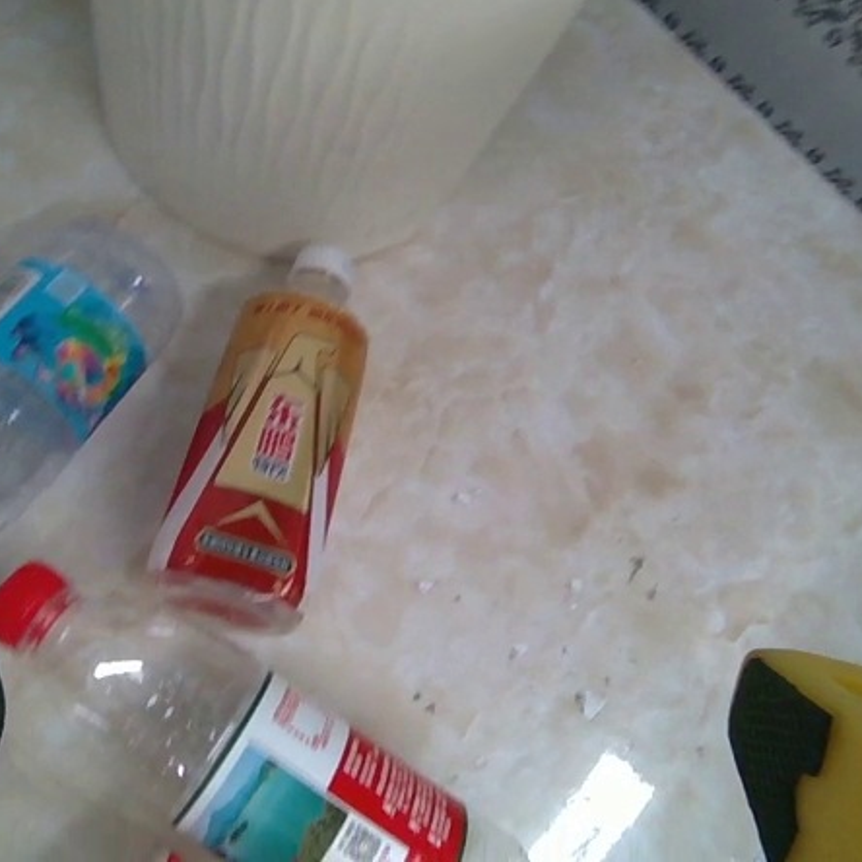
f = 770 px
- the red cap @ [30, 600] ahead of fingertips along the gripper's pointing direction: 15 centimeters
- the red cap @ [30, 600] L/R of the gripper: Left
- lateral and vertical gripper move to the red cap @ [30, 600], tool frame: 12 centimeters left / 12 centimeters down
